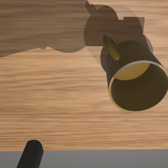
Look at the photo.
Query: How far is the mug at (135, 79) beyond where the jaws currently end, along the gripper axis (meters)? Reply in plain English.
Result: The fingertips would draw level with the mug at (135, 79) after a forward move of 0.176 m.
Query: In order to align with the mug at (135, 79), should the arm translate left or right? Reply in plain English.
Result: Measured against the claw, the mug at (135, 79) lies right.
